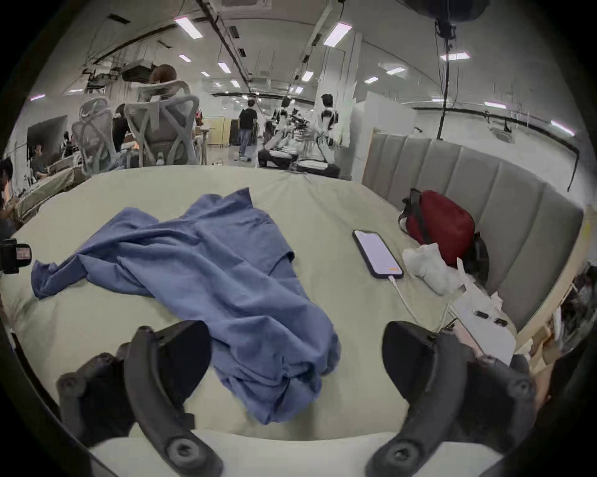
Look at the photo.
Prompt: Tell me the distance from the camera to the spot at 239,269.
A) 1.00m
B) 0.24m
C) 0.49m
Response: B)

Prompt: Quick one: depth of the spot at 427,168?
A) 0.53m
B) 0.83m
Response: A)

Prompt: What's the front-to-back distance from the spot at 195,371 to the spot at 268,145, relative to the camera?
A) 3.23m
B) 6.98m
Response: A)

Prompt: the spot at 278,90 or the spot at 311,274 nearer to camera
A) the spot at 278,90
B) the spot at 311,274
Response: B)

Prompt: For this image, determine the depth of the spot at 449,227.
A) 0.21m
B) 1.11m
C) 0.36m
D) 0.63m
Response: C)

